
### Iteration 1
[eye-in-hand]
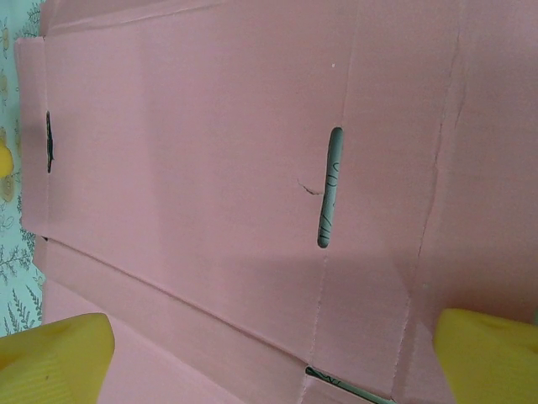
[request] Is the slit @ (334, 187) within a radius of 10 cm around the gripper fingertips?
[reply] yes

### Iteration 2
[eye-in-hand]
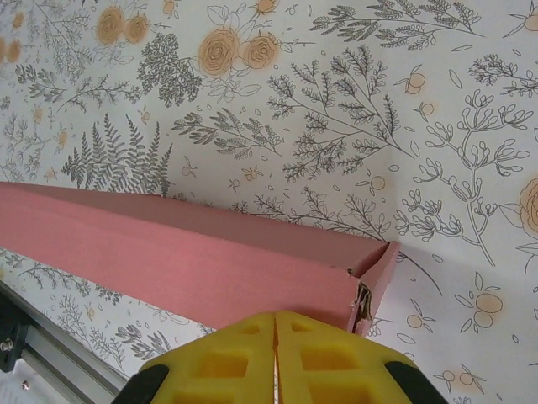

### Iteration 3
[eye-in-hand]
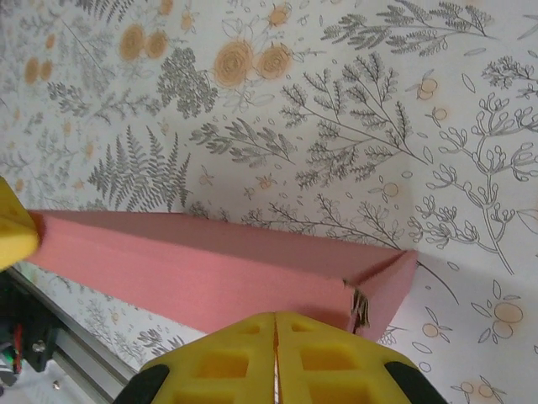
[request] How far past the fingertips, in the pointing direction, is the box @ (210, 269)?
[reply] roughly 2.4 cm
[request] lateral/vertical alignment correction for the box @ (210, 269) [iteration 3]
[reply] left: 2.2 cm / up: 0.2 cm
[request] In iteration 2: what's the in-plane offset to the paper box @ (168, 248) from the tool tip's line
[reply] left: 3.9 cm / up: 0.5 cm
